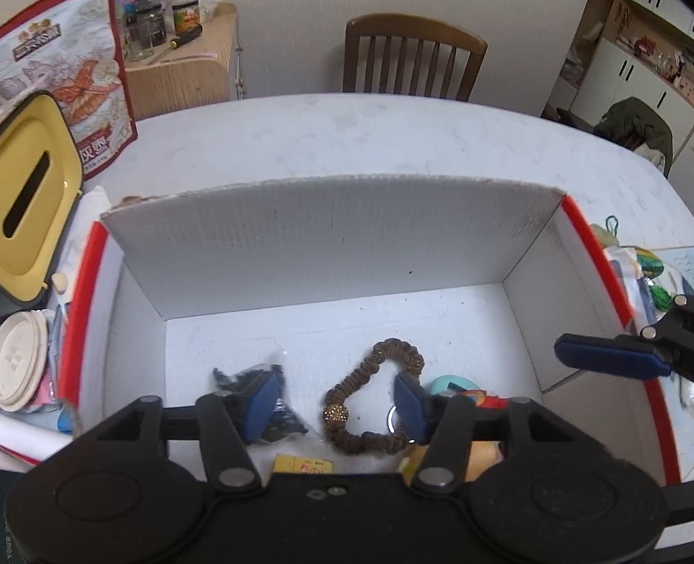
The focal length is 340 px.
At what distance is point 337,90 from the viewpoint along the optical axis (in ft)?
3.324

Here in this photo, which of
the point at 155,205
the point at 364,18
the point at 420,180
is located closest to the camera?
the point at 155,205

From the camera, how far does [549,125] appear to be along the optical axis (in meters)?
0.488

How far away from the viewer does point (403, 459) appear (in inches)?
7.23

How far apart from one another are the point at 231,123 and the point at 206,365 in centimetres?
30.2

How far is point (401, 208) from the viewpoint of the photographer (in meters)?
0.181

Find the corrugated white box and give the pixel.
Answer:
(327,237)

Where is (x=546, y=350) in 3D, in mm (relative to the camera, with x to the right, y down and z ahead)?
(146, 48, 213)

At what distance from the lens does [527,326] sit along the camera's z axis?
9.25 inches

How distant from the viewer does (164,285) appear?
0.189 m

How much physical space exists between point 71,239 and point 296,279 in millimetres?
241

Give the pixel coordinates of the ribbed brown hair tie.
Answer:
[375, 400]

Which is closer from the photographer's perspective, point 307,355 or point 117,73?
point 307,355

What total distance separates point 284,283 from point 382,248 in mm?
66

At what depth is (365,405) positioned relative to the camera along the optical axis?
0.205 meters

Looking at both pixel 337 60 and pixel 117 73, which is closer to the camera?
pixel 117 73

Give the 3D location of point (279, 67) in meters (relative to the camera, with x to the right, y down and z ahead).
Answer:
(-0.205, -0.678, 0.897)

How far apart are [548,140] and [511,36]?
861 millimetres

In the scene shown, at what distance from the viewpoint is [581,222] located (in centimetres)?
17.3
